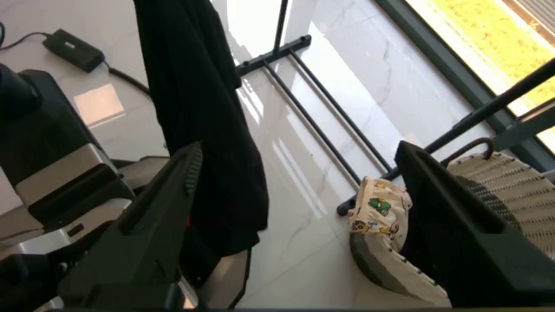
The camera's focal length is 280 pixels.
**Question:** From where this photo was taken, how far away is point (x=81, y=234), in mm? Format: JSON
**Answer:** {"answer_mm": 471}

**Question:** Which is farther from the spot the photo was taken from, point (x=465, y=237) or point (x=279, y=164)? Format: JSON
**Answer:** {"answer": "point (x=279, y=164)"}

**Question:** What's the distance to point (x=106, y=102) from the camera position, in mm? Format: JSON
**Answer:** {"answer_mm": 1034}

